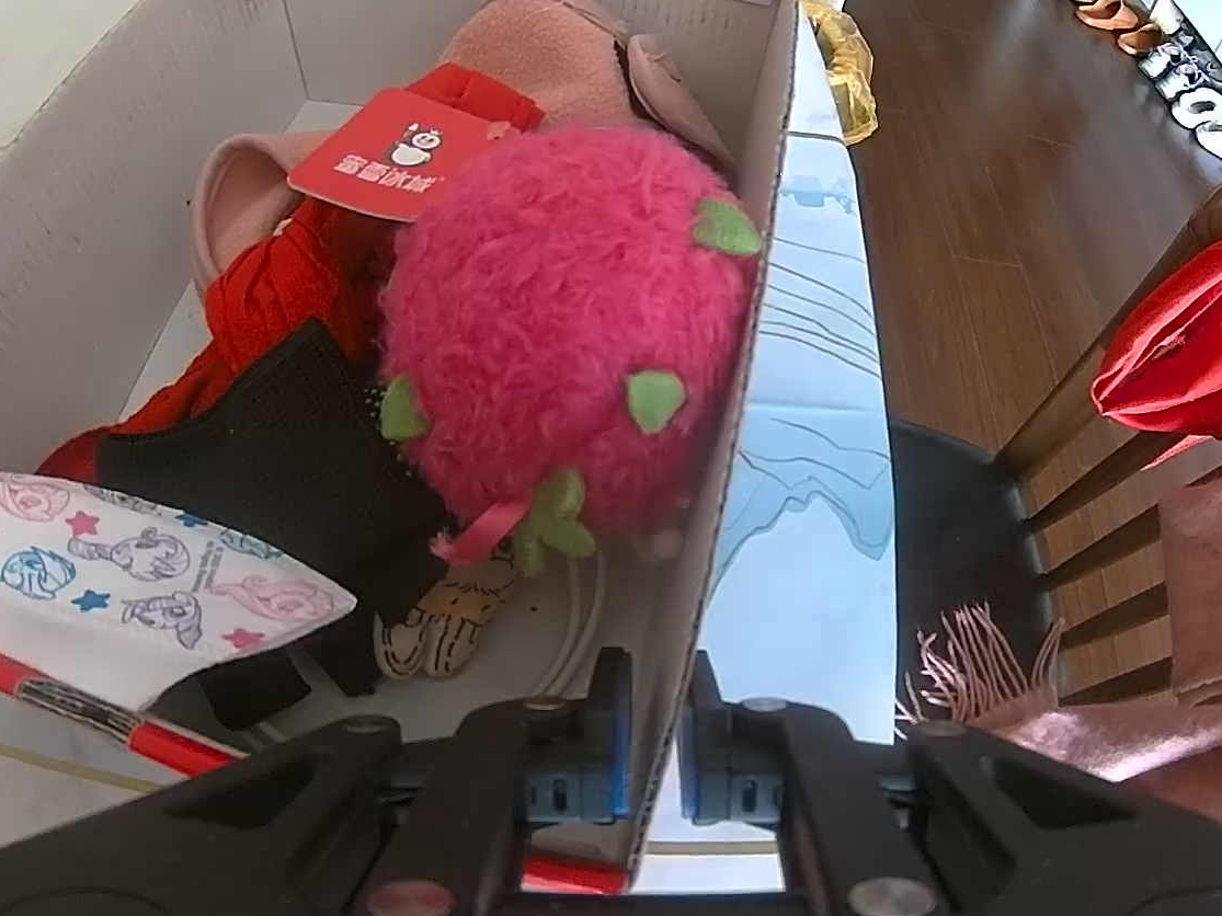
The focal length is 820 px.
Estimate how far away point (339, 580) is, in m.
0.189
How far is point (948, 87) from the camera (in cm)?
157.0
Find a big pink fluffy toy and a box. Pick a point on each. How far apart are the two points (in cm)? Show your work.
Big pink fluffy toy: at (564, 299), depth ≈ 14.6 cm
Box: at (54, 309), depth ≈ 20.0 cm
Difference in the image plane ≈ 17.1 cm
Depth difference = 20.0 - 14.6 = 5.4 cm
Straight-line distance = √(difference in the image plane² + depth difference²) = √(17.1² + 5.4²) = 17.9 cm
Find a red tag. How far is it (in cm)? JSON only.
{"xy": [383, 165], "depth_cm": 18.3}
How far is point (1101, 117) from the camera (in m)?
1.624
